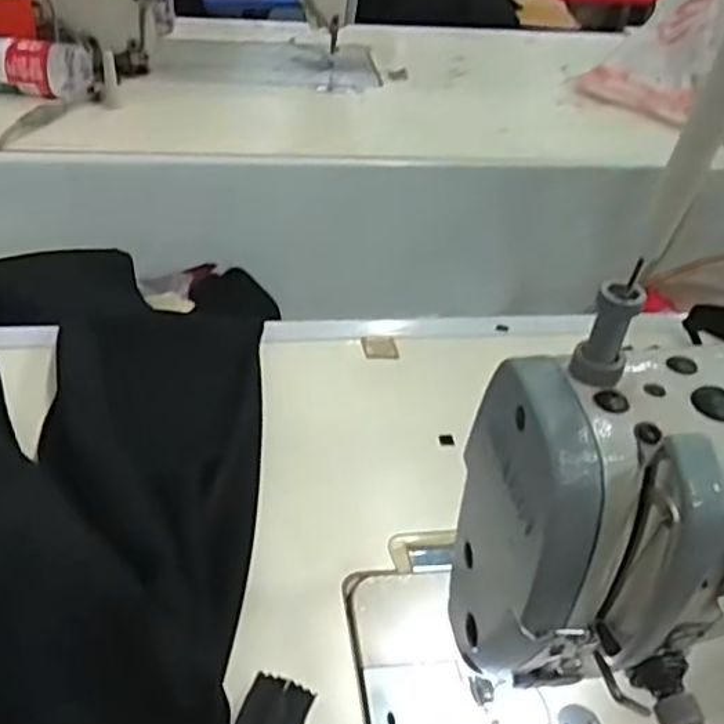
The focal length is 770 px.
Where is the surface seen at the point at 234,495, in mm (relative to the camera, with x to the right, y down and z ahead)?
(-83, 87, 494)

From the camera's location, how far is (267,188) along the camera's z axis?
36.72 inches

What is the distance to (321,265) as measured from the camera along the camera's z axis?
999 mm

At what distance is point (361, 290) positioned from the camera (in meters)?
1.02

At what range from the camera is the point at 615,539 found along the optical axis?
260mm

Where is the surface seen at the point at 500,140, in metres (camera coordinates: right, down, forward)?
(0.179, -0.286, 1.023)

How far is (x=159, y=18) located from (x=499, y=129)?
21.75 inches

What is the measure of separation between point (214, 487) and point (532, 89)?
2.940 feet

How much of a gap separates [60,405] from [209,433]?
0.11m

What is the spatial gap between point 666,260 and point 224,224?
600mm

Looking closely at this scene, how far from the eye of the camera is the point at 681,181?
221 mm

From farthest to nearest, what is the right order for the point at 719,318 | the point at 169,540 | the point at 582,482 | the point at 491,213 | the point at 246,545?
1. the point at 491,213
2. the point at 719,318
3. the point at 246,545
4. the point at 169,540
5. the point at 582,482

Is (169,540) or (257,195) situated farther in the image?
(257,195)

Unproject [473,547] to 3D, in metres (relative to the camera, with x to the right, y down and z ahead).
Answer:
(0.049, 0.082, 0.337)

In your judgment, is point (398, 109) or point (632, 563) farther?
point (398, 109)

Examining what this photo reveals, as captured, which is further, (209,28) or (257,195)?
(209,28)

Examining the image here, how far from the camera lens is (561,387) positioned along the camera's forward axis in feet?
0.89

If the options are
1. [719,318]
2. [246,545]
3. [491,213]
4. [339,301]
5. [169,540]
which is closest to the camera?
[169,540]

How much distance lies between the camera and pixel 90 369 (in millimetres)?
551

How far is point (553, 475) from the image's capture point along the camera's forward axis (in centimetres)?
25.9

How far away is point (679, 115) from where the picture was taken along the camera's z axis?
1.07 metres

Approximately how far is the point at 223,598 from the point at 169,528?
5.1 cm

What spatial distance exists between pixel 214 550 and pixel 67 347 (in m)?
0.22
